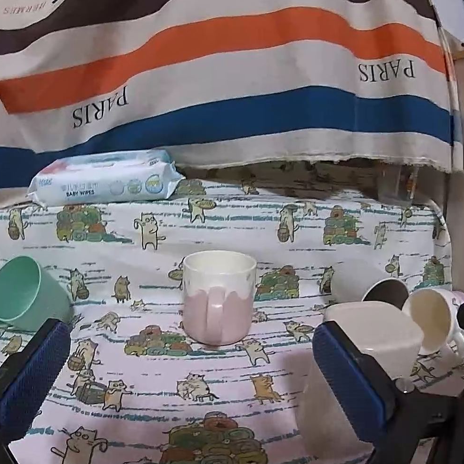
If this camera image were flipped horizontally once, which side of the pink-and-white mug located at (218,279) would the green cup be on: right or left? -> right
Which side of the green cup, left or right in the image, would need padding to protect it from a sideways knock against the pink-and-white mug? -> right
